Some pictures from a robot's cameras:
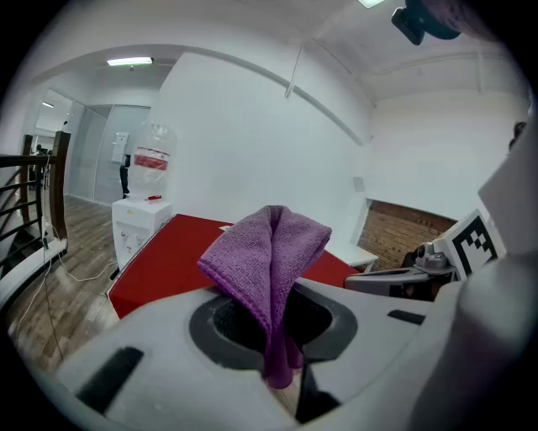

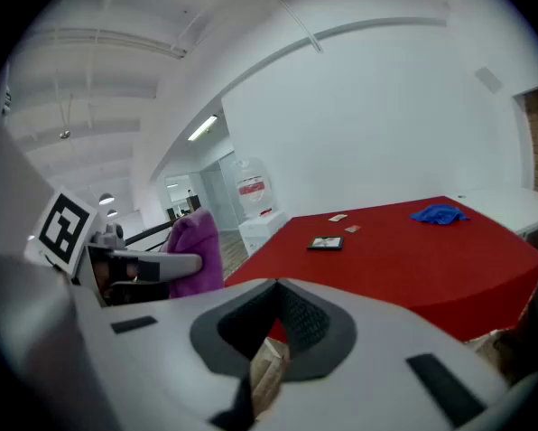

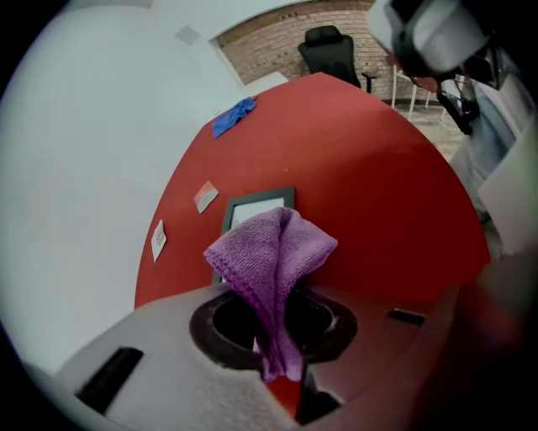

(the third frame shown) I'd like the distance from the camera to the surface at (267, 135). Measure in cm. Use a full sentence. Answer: The z-distance from the camera to the surface at (267, 135) is 28.5 centimetres.
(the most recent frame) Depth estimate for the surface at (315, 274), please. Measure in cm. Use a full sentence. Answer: The surface at (315, 274) appears at a camera distance of 12.3 centimetres.
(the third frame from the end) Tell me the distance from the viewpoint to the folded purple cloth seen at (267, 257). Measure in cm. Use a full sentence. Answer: Measured from the camera, the folded purple cloth seen at (267, 257) is 8.5 centimetres away.
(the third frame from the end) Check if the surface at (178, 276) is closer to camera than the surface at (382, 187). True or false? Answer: true
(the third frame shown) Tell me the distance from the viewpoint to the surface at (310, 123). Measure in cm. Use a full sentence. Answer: The distance from the camera to the surface at (310, 123) is 24.6 centimetres.
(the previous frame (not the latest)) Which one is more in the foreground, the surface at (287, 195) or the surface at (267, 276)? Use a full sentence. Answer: Of the surface at (267, 276) and the surface at (287, 195), the one nearer the lens is the surface at (267, 276).
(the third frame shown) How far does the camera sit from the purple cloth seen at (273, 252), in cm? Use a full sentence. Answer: The distance between the camera and the purple cloth seen at (273, 252) comes out to 9.0 centimetres.
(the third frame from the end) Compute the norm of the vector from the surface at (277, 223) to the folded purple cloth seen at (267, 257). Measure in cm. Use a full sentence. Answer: Measured in 3D, the distance from the surface at (277, 223) to the folded purple cloth seen at (267, 257) is 3.5 centimetres.
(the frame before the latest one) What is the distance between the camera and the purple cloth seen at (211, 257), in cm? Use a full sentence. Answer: Seen from the camera, the purple cloth seen at (211, 257) lies at a depth of 16.9 centimetres.
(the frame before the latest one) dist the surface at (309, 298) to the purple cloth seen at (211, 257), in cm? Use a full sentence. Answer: The segment joining the surface at (309, 298) and the purple cloth seen at (211, 257) has a length of 13.8 centimetres.
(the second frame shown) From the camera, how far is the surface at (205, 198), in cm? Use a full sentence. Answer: The camera sees the surface at (205, 198) at a depth of 524.4 centimetres.
